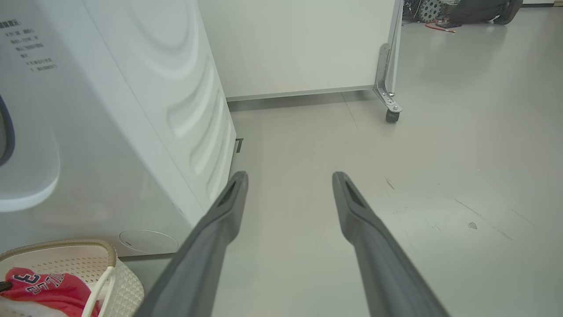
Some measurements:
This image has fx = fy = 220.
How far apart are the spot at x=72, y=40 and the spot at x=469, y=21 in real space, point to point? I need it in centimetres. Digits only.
292.4
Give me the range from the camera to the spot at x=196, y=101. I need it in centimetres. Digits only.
47.3
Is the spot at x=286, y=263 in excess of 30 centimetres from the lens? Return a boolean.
True
